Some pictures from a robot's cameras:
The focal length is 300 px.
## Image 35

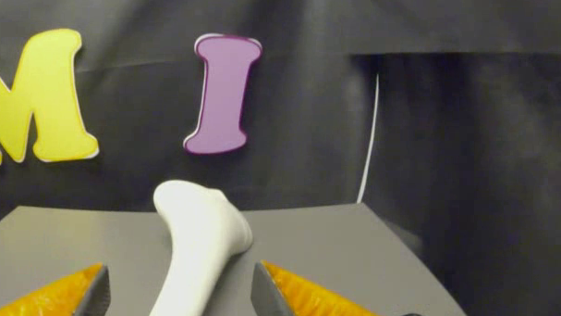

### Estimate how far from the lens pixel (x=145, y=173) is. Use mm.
578

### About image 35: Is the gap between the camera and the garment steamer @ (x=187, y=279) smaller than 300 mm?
yes

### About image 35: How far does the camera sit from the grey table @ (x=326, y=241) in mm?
303

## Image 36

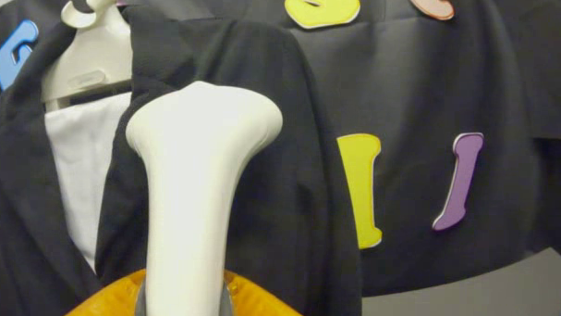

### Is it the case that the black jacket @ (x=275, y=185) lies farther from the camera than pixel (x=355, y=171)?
no

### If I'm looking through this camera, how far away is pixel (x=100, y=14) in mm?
244

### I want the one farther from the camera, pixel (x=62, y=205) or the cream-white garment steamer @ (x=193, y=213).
pixel (x=62, y=205)

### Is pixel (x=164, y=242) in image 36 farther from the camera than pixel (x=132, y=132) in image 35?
no

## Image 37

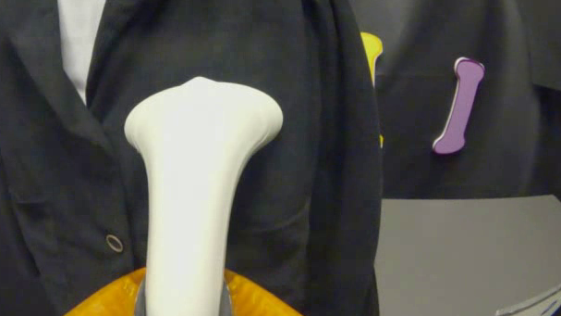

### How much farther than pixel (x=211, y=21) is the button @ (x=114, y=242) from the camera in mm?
44

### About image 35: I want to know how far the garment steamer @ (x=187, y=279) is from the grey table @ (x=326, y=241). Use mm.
166

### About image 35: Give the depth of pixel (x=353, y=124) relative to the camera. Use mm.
603

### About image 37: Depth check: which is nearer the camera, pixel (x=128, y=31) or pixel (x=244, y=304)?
pixel (x=244, y=304)

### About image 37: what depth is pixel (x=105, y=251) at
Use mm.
250

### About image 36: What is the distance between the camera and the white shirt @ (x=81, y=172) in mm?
234

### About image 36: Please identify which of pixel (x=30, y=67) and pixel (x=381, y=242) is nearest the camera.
pixel (x=30, y=67)

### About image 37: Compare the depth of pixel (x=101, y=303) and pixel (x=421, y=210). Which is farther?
pixel (x=421, y=210)

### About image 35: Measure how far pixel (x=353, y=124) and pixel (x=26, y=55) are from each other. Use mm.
696

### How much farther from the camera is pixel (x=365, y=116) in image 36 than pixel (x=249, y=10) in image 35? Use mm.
130

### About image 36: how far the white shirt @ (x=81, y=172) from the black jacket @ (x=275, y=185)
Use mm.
181

